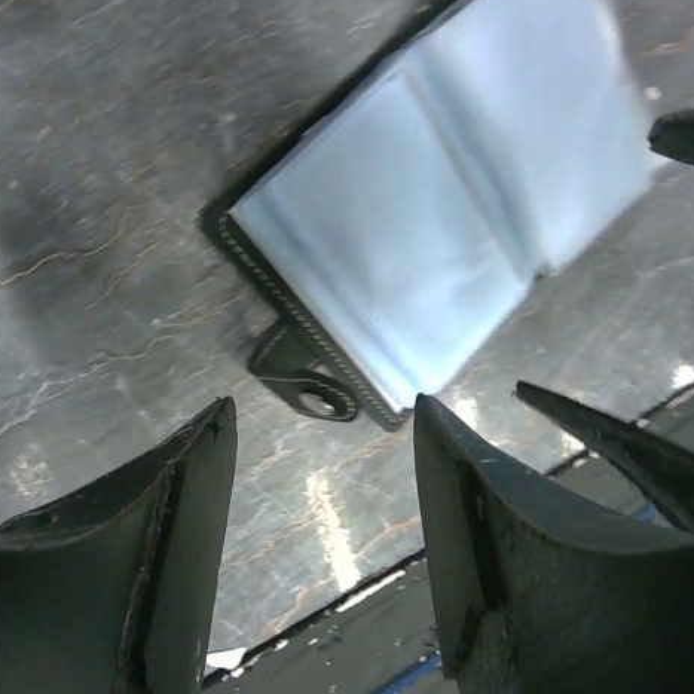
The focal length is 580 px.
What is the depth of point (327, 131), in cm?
16.3
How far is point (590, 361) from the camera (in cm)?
25.9
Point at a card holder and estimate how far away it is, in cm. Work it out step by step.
Pixel: (442, 204)
Opposite edges: (249, 367), (616, 35)
Apparent size = √((616 - 249)² + (367 - 35)²) = 495 px
Actual size ≈ 16.4 cm
Distance = focal length · actual size / apparent size = 580 · 16.4 / 495 = 19.2 cm
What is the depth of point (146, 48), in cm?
14.5
